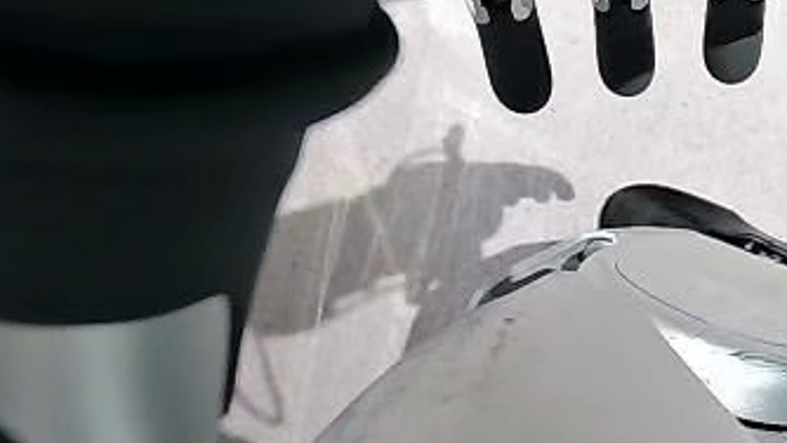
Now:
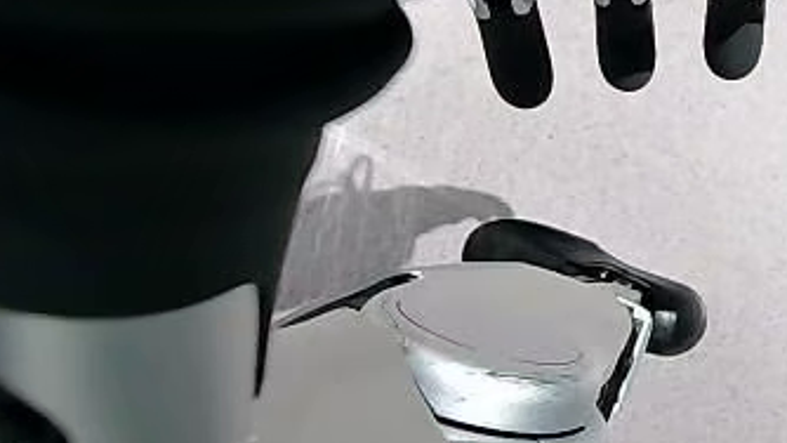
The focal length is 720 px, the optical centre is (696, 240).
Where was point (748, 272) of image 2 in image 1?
out of view
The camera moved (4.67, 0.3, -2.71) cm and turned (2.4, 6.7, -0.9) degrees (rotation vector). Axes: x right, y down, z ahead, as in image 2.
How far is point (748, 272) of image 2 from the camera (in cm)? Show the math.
Same point in image 1: out of view, so can't triangulate
Depth by eye ≈ 56.3 cm
